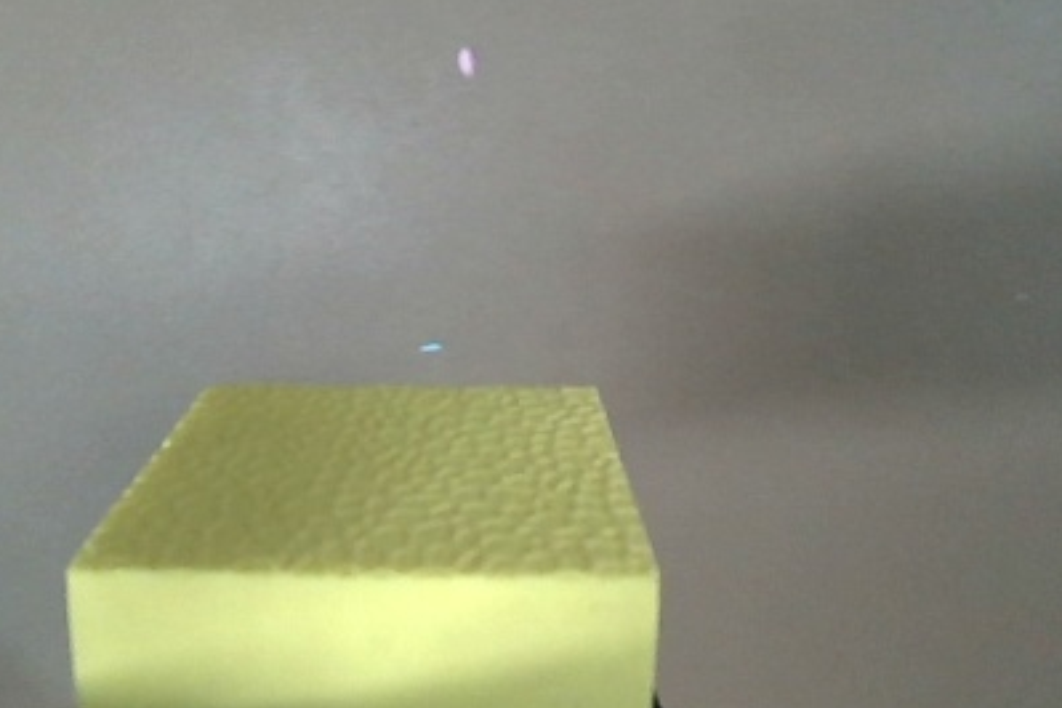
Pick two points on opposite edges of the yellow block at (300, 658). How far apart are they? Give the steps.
True span ≈ 5.9 cm
Opposite edges: (75, 658), (653, 658)
Apparent span = 653 − 75 = 578 px
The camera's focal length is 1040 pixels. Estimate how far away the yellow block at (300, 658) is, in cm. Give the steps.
Distance from the camera = focal length × true span ÷ apparent span = 1040 × 5.9 ÷ 578 = 10.6 cm
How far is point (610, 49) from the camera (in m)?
0.307
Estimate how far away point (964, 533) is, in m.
0.315
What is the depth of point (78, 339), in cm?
36.4
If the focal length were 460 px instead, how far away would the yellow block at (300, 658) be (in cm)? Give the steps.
Distance from the camera = focal length × true span ÷ apparent span = 460 × 5.9 ÷ 578 = 4.7 cm
